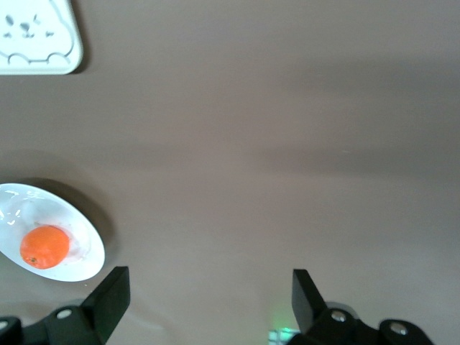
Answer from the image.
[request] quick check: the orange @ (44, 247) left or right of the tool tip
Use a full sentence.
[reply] Measured against the claw, the orange @ (44, 247) lies left.
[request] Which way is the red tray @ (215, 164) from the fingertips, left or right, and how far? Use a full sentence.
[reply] I can't see the red tray here.
